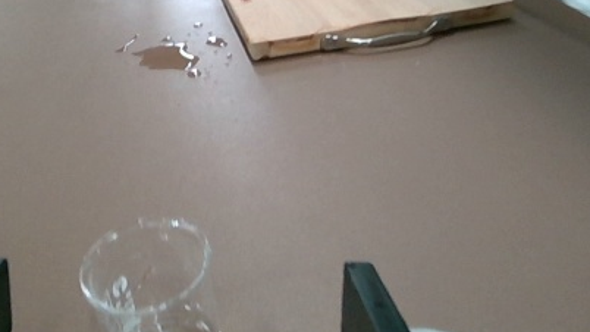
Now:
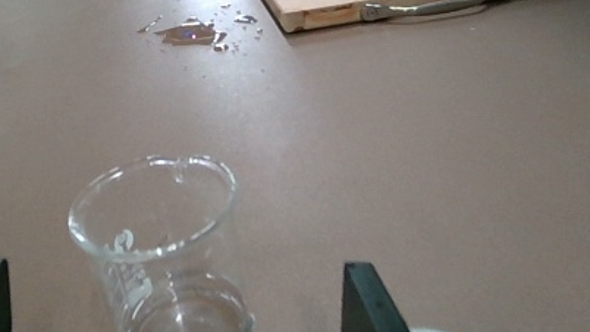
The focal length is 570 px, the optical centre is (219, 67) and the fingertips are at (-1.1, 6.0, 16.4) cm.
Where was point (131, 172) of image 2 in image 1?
[124, 234]
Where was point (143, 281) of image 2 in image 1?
[133, 313]
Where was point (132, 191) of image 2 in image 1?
[126, 248]
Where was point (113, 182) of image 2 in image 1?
[111, 244]
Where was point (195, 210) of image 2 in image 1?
[176, 261]
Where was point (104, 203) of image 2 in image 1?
[104, 259]
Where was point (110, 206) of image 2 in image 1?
[109, 261]
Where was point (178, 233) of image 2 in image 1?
[163, 279]
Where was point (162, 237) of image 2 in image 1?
[150, 281]
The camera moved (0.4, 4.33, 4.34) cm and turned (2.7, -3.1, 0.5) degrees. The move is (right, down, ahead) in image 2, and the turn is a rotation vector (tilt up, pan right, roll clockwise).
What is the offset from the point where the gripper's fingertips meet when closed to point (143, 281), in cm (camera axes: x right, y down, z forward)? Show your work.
In image 1: (133, 313)
Lens distortion: small
With the camera's turn undone = (133, 313) rotated by (-2.7, 3.1, -0.5) degrees = (165, 344)
Shift in y = 344 − 281 = 63 px
Pixels from centre = 344 − 67 = 277 px
Depth = (focal length × move down − pixels from centre × move ahead) ÷ shift = (570 × 4.33 − 277 × 4.34) ÷ 63 = (2468.1 − 1202.18) ÷ 63 = 1265.92 ÷ 63 = 20.1 cm
Right of the camera = (x − centre x) × depth ÷ focal length = (143 − 219) × 20.1 ÷ 570 = -2.7 cm
Down from the camera = (y − centre y) × depth ÷ focal length = (281 − 67) × 20.1 ÷ 570 = 7.5 cm
From the fingertips = (right, down, depth) − fingertips = (-2.7, 7.5, 20.1) − (-1.1, 6.0, 16.4) = (-1.6, 1.5, 3.7) cm
Between the fingers? no
